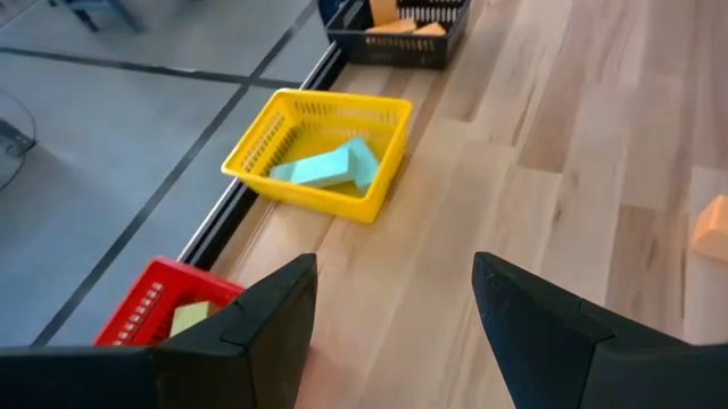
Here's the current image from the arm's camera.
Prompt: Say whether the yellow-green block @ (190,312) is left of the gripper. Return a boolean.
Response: True

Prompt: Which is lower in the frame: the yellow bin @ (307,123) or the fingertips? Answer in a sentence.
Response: The fingertips are lower in the frame.

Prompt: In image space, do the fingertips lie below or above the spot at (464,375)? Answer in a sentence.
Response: The fingertips appear above the spot at (464,375) in the camera image.

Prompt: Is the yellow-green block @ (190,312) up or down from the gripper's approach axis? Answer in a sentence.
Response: In the gripper frame, pointing straight at the yellow-green block @ (190,312) requires the gripper to move down.

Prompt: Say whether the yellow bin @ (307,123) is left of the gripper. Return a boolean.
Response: True

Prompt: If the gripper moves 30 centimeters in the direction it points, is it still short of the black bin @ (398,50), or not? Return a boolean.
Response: True

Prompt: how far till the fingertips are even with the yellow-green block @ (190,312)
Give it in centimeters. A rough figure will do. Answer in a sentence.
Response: The approach depth from the fingertips to the yellow-green block @ (190,312) is about 15 centimeters.

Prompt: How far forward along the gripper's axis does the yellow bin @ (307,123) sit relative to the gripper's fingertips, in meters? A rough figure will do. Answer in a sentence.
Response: Projected onto the approach axis, the distance from the fingertips to the yellow bin @ (307,123) comes to 0.31 meters.

